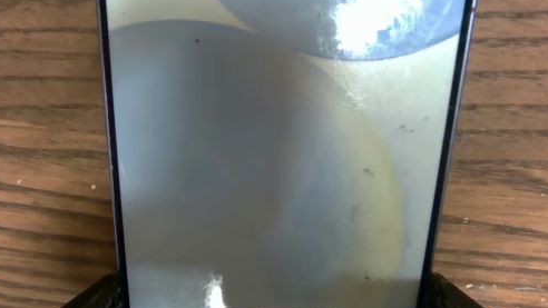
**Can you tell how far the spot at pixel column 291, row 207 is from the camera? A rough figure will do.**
The z-distance from the camera to the spot at pixel column 291, row 207 is 85 millimeters.

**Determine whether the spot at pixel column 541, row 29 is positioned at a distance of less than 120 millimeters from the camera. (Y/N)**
Y

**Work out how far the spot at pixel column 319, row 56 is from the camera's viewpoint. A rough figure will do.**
In this image, the depth of the spot at pixel column 319, row 56 is roughly 78 millimeters.

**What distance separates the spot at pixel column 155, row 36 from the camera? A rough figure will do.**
In camera coordinates, the spot at pixel column 155, row 36 has a depth of 76 millimeters.

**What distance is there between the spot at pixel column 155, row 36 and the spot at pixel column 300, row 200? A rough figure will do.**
The Euclidean distance from the spot at pixel column 155, row 36 to the spot at pixel column 300, row 200 measures 48 millimeters.

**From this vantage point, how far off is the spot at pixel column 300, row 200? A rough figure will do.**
The spot at pixel column 300, row 200 lies at roughly 85 millimeters from the camera.

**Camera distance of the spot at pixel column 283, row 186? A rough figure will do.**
As far as I can tell, the spot at pixel column 283, row 186 is 84 millimeters from the camera.

